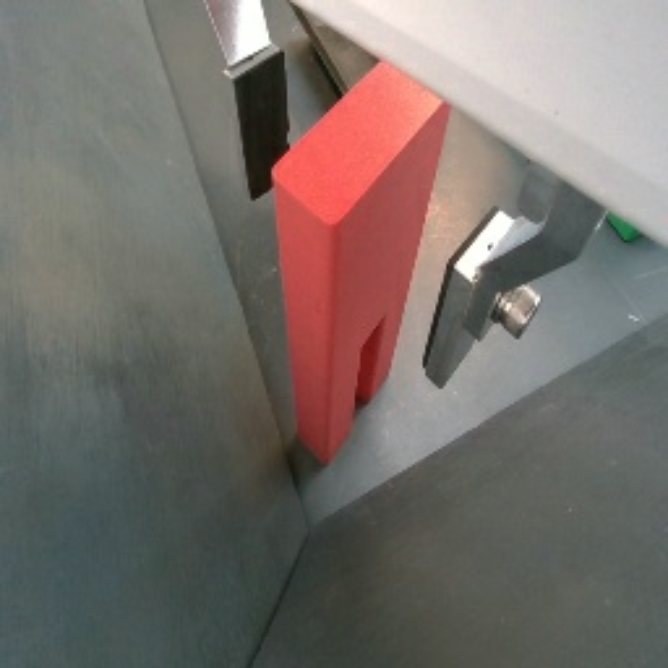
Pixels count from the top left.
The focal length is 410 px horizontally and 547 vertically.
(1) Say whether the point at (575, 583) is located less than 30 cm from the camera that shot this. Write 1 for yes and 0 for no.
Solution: 1
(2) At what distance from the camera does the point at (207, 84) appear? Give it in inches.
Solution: 14.6 in
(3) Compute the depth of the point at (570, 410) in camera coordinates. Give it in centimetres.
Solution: 21.6 cm
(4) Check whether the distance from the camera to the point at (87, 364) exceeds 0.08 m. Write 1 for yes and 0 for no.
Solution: 1
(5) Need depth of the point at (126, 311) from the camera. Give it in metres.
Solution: 0.197 m
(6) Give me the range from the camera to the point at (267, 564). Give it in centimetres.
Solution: 18.3 cm
